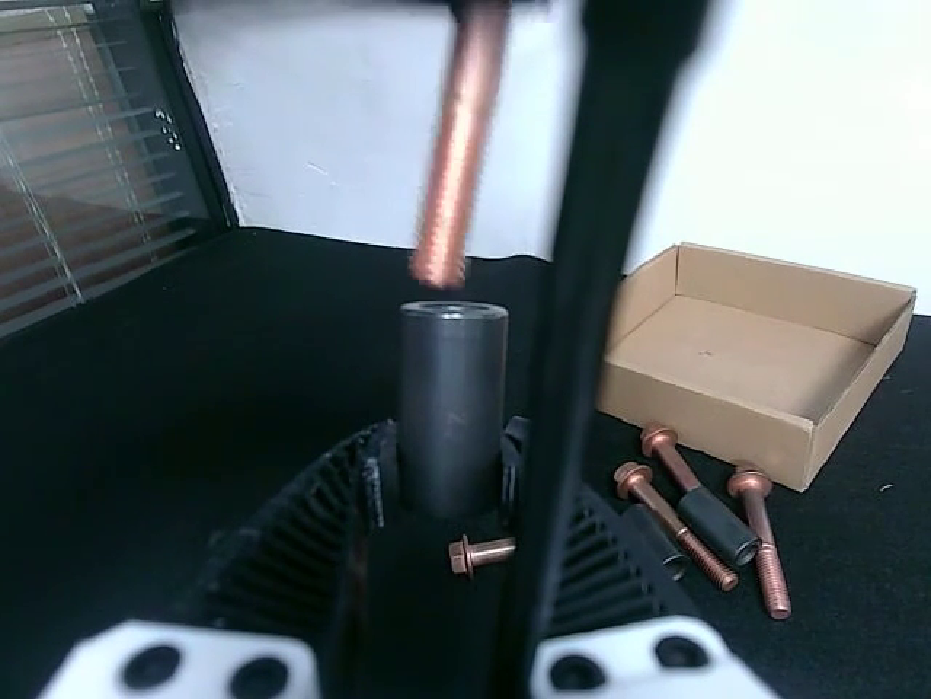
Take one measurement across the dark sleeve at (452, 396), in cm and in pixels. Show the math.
Physical size ≈ 3.9 cm
Edges: (449, 517), (455, 302)
Size in pixels = √((455 − 449)² + (517 − 302)²) = 215 px
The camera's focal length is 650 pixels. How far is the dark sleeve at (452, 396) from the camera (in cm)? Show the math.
Depth = focal length × physical size ÷ size in pixels = 650 × 3.9 ÷ 215 = 11.8 cm
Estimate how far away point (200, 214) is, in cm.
68.4
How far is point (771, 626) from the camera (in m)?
0.24
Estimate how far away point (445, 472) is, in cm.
11.7
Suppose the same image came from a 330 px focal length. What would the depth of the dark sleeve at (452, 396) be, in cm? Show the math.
Depth = focal length × physical size ÷ size in pixels = 330 × 3.9 ÷ 215 = 6.0 cm
